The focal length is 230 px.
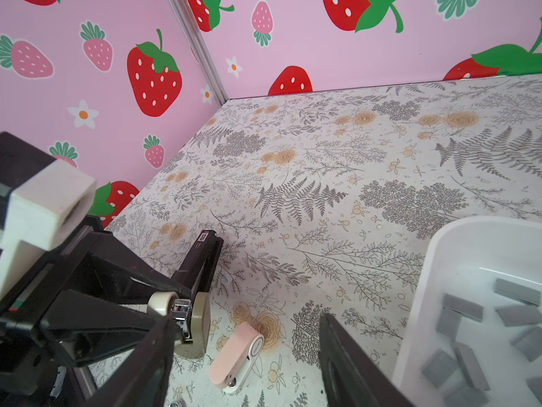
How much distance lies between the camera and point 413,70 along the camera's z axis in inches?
20.18

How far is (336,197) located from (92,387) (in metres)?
0.442

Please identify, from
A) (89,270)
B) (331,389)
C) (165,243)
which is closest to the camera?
(331,389)

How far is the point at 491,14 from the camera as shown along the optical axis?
1.341 feet

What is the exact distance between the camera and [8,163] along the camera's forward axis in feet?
0.289

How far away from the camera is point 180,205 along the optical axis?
0.503 metres

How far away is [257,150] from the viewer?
535 mm

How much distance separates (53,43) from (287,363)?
0.724 meters

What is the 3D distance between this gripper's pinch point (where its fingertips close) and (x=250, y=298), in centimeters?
23.3

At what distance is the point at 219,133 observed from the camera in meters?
0.655

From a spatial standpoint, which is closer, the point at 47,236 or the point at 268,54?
the point at 47,236

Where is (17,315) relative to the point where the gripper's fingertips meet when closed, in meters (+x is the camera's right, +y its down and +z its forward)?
(-0.129, 0.010, 0.018)

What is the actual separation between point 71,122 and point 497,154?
80.8 cm

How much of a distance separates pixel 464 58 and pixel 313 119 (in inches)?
11.18

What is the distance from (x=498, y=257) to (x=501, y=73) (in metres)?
0.398

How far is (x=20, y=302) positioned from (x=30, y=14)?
0.617m

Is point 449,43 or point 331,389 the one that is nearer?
point 331,389

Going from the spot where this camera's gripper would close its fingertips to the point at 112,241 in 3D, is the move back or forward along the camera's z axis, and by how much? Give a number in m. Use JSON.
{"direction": "forward", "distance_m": 0.070}

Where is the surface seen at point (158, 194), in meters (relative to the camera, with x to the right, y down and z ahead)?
(-0.293, -0.022, 0.562)

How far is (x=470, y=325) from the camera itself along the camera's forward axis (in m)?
0.232

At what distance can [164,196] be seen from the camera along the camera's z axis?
547 millimetres

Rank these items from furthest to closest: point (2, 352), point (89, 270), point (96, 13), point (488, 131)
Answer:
point (96, 13) > point (488, 131) > point (89, 270) > point (2, 352)

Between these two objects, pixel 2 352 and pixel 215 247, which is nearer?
pixel 2 352

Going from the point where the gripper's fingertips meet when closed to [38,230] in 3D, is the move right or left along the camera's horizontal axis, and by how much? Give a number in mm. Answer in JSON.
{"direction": "left", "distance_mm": 95}

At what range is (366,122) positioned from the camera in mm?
469

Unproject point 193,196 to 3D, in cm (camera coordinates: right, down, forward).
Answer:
(-18.0, -1.5, 50.4)

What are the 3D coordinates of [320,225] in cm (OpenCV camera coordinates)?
(7.2, 3.1, 35.5)
